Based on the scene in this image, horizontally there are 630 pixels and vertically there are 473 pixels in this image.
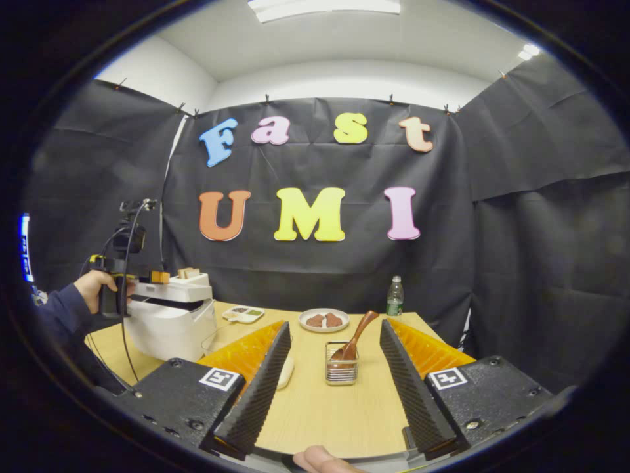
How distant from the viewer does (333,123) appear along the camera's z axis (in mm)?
1068

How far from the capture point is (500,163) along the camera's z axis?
25.61 inches

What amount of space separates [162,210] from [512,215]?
5.847 feet

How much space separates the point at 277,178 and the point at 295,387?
3.398ft

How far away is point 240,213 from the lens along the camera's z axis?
1050 millimetres

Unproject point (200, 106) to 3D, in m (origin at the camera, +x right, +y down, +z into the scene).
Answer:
(-0.825, -1.012, 1.013)

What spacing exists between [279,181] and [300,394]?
3.411 feet

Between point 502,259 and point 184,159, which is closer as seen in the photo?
point 502,259

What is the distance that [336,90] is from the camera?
104.6 centimetres

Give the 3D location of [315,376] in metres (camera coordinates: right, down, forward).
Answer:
(-0.008, 0.402, 0.421)

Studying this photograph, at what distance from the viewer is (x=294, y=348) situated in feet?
1.884

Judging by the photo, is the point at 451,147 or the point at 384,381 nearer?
the point at 384,381

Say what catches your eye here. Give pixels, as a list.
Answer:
- wooden table (332, 414)

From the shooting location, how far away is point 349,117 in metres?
1.065

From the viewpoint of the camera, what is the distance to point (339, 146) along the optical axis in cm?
105.7

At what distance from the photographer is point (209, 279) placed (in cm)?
101.6

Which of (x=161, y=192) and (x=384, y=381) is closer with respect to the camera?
(x=384, y=381)

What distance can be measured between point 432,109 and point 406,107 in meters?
0.195
